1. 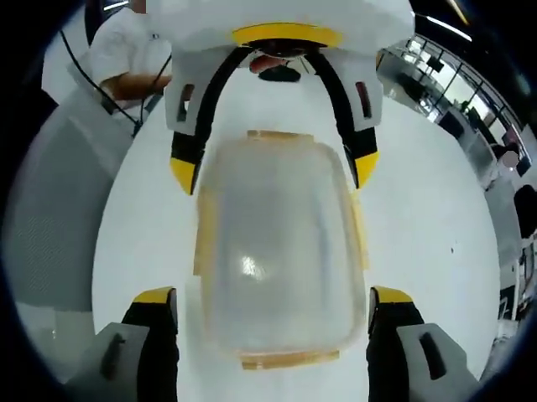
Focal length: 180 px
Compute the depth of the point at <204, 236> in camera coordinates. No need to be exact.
18 centimeters.
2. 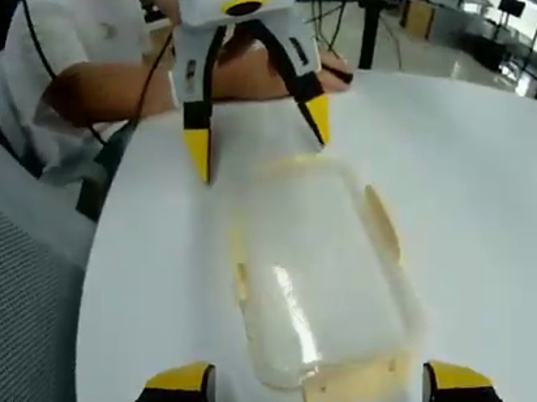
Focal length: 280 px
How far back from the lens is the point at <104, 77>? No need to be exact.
35 centimeters.
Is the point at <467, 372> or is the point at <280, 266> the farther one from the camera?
The point at <280, 266>.
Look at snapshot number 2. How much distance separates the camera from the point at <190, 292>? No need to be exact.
18 centimeters.
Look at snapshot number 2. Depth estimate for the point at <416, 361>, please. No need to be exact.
13 centimeters.
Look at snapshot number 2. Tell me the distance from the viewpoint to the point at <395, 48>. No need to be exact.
287 centimeters.
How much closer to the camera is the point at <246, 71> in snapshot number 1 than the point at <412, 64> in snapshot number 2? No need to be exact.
218 centimeters.
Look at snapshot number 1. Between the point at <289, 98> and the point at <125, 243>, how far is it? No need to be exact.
37 centimeters.
